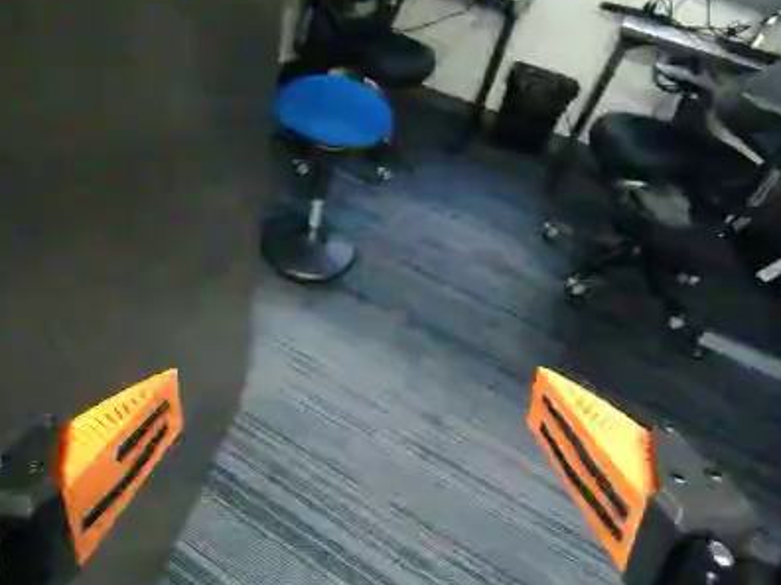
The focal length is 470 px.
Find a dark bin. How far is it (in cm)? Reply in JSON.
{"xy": [539, 93], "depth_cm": 246.0}
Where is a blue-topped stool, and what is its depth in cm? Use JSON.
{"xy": [334, 113], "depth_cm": 123.2}
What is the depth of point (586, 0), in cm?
232.7
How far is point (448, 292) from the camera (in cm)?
163.1
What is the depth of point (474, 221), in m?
2.008
